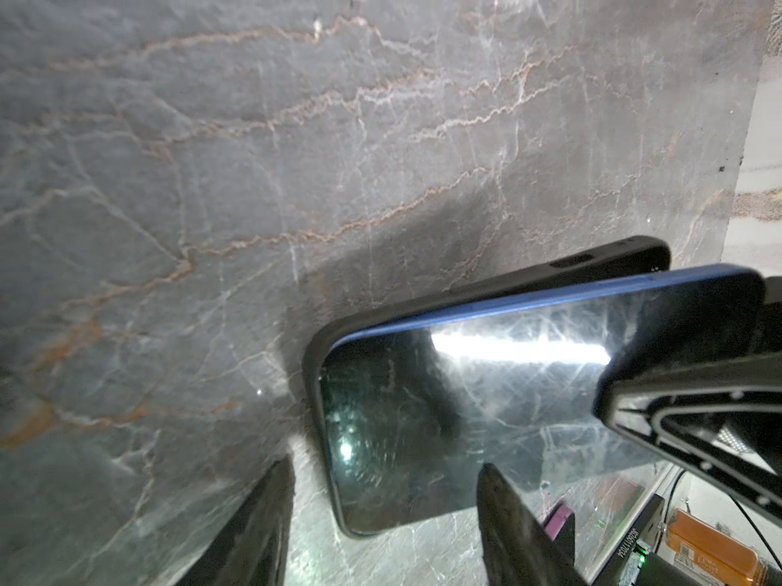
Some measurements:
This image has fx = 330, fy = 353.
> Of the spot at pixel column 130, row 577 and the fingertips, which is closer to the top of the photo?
The fingertips are closer to the top edge than the spot at pixel column 130, row 577.
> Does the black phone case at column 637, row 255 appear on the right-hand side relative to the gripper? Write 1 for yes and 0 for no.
1
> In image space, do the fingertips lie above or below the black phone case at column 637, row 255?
The fingertips appear below the black phone case at column 637, row 255 in the picture.
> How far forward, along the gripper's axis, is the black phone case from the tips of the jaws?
Looks like 0.051 metres.
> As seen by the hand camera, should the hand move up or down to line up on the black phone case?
Should be up.
